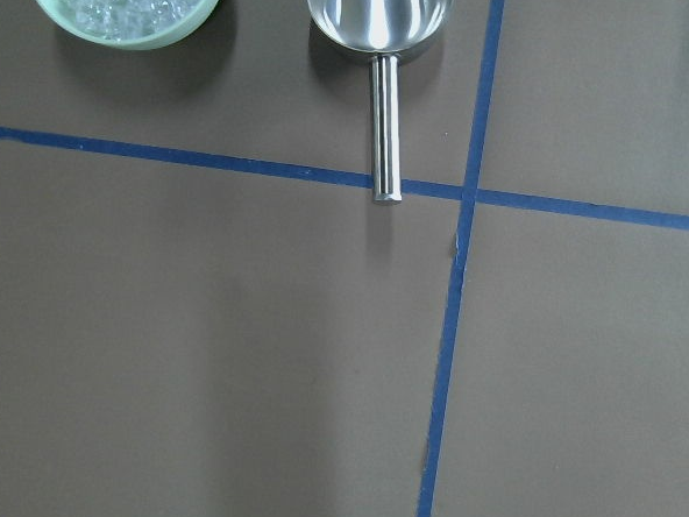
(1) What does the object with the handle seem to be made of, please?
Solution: It seems to be made of shiny metal.
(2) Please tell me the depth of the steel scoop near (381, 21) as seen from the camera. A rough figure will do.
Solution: 359mm
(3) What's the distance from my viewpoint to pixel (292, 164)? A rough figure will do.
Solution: 390mm
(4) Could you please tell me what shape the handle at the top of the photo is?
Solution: Long, straight and narrow
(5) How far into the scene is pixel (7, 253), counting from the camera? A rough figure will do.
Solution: 405mm
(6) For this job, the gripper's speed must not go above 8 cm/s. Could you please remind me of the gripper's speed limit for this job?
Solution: The gripper's speed limit is 8 cm/s.
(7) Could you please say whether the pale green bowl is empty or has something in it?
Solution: The pale green bowl has clear, shiny pieces in it.
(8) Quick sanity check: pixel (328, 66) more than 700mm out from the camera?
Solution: No
